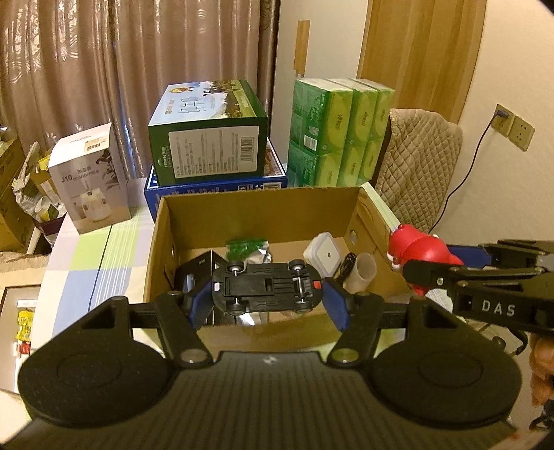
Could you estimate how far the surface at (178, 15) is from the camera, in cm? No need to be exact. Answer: 93
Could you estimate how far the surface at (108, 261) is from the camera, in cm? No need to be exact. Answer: 42
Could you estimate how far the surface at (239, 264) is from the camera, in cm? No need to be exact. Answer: 15
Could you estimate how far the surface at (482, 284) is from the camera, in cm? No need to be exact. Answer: 10
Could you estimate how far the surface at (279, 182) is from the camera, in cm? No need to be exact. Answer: 50
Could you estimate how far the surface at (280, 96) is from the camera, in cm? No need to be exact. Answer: 118
